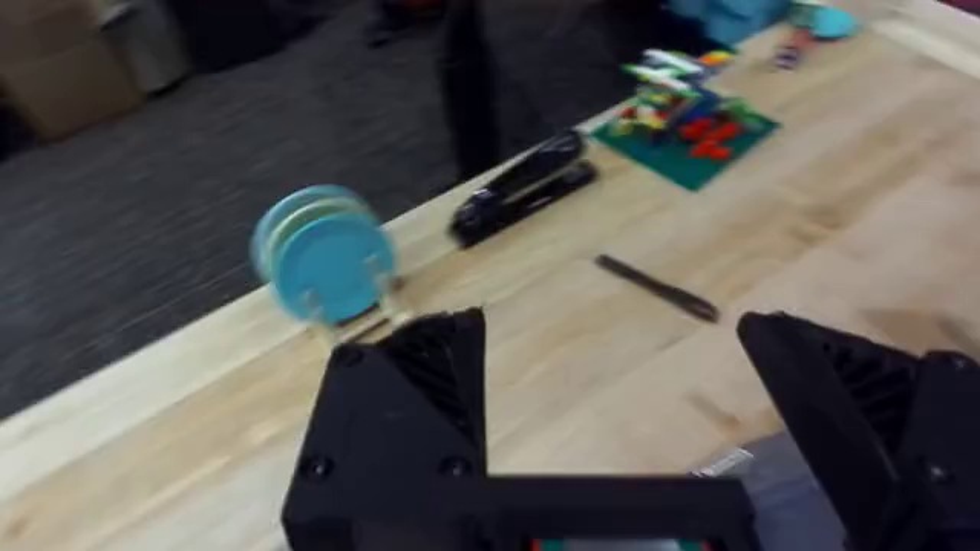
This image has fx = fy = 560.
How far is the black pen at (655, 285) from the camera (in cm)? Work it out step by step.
True size ≈ 13.0 cm
Opposite edges: (595, 256), (718, 317)
Size in pixels = √((718 − 595)² + (317 − 256)²) = 137 px
Depth = focal length × true size / size in pixels = 560 × 13.0 / 137 = 53.1 cm
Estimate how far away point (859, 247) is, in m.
0.541
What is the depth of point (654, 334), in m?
0.510
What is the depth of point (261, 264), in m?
0.515
